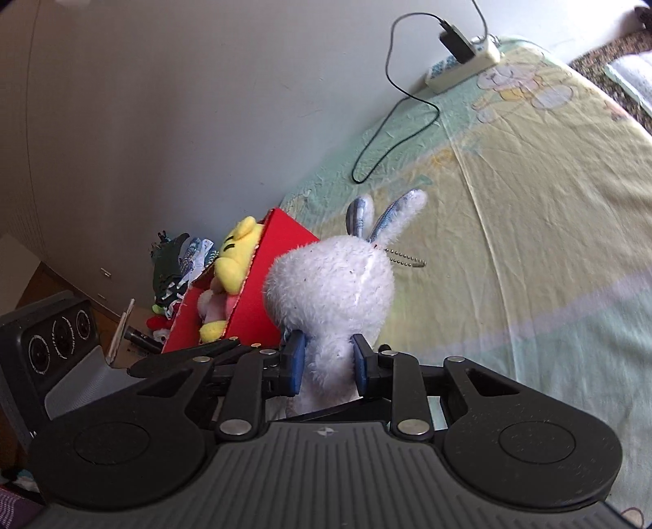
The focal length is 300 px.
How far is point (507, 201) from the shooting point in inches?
10.37

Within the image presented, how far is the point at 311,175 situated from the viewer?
79.4 centimetres

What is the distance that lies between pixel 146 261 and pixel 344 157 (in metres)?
1.222

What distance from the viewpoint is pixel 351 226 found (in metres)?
0.184

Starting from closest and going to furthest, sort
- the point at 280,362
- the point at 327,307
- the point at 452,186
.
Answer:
the point at 280,362
the point at 327,307
the point at 452,186

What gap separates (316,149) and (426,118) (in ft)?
1.131

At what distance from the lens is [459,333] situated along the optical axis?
234mm

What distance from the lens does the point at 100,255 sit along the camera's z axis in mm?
1444

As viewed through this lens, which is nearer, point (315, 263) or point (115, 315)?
point (315, 263)

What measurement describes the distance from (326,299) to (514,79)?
46.9 centimetres

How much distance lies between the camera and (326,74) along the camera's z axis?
59.5 cm

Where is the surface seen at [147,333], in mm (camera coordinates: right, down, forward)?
(-846, 325, 1221)

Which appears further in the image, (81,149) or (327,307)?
(81,149)

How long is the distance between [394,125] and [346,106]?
148mm

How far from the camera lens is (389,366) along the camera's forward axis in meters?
0.097

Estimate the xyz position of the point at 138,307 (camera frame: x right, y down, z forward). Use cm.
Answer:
(-94.3, 21.5, 129.3)

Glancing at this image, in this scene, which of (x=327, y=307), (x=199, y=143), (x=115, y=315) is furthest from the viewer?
(x=115, y=315)

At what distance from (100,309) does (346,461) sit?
301.2cm

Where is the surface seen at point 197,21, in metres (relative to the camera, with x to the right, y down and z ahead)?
(-0.310, -0.574, 0.494)

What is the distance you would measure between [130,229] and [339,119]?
108.3 centimetres

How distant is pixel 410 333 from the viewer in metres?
0.275

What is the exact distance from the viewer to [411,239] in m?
0.348
